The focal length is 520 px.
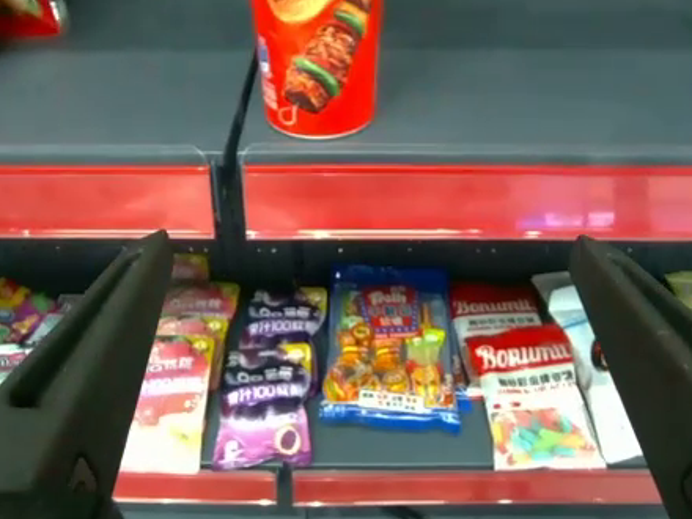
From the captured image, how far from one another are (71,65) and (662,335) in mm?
395

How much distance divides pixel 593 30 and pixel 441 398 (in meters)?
0.40

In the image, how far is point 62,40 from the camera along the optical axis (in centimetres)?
39.1

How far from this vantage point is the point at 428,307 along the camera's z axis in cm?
68.7

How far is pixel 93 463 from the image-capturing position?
0.08 metres

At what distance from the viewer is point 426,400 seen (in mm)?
593

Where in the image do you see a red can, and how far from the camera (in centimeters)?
[312,54], 25.8 centimeters

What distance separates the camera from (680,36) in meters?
0.40

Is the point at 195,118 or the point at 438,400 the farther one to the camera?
the point at 438,400

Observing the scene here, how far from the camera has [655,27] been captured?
41.3 cm

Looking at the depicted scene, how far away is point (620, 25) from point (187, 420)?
0.57m

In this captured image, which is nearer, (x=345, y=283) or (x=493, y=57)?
(x=493, y=57)

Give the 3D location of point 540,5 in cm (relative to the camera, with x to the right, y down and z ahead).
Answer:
(16.5, -21.6, 44.6)

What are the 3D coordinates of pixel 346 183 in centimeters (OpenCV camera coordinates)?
(0.0, -4.0, 27.6)

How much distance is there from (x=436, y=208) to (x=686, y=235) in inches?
5.48

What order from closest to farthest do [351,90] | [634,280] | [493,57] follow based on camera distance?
[634,280]
[351,90]
[493,57]

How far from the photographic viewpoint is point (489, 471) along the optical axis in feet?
1.87

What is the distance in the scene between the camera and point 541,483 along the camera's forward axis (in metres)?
0.58
